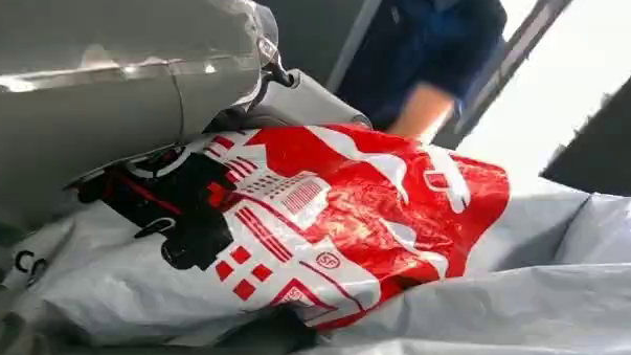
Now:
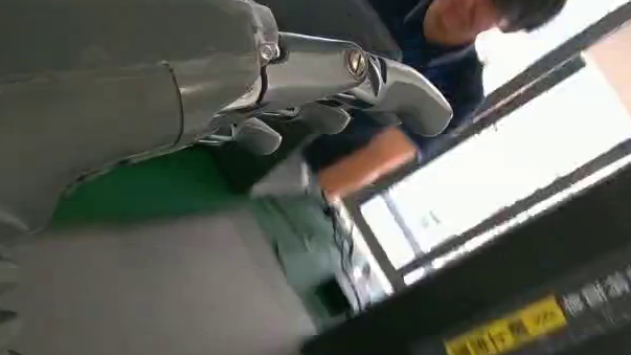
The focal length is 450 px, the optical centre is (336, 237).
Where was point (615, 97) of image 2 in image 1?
out of view
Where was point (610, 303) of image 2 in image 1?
out of view
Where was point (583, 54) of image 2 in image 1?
out of view
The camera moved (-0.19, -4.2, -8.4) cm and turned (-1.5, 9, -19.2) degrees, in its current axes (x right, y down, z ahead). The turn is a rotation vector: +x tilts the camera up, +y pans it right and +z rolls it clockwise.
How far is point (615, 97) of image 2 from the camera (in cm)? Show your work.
In image 1: out of view, so can't triangulate
Depth by eye ≈ 303.8 cm
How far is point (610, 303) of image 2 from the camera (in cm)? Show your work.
In image 1: out of view, so can't triangulate
Depth by eye ≈ 34.9 cm
